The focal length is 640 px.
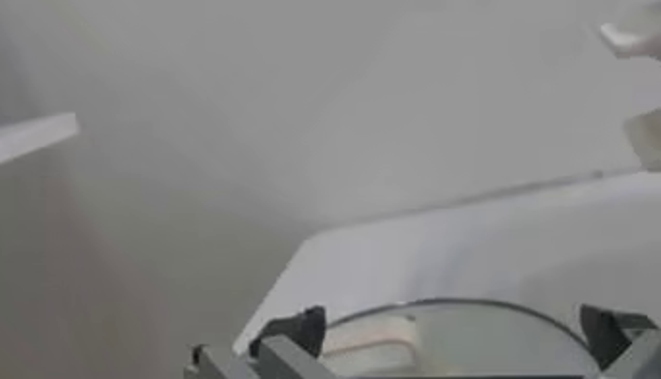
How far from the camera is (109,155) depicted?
0.795 meters

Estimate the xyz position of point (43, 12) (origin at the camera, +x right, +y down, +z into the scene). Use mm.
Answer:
(-318, -198, 755)

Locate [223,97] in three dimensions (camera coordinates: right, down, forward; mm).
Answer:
(-117, -103, 732)

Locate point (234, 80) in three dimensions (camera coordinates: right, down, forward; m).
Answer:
(-0.103, -0.121, 0.721)

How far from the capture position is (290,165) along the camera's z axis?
73.8 centimetres

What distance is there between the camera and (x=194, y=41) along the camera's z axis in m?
0.718

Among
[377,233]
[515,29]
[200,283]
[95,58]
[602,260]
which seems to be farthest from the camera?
[200,283]

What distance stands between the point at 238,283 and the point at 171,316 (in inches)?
4.35

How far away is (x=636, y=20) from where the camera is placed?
29.4 centimetres

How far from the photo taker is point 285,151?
2.408 feet

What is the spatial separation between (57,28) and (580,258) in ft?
2.026

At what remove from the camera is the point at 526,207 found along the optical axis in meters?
0.628

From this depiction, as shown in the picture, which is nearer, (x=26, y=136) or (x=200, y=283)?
(x=26, y=136)

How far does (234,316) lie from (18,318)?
30.9cm

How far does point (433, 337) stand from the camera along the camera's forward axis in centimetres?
44.9

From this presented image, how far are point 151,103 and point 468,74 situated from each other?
1.187 ft

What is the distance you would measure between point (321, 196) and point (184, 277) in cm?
21.5

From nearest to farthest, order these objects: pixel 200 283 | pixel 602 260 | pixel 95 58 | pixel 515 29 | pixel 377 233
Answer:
pixel 602 260 < pixel 515 29 < pixel 377 233 < pixel 95 58 < pixel 200 283

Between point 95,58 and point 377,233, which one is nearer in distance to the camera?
point 377,233

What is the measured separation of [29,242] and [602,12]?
2.432ft

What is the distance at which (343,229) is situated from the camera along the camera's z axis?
0.729 metres

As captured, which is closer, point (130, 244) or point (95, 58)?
point (95, 58)

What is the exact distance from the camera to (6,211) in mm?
861
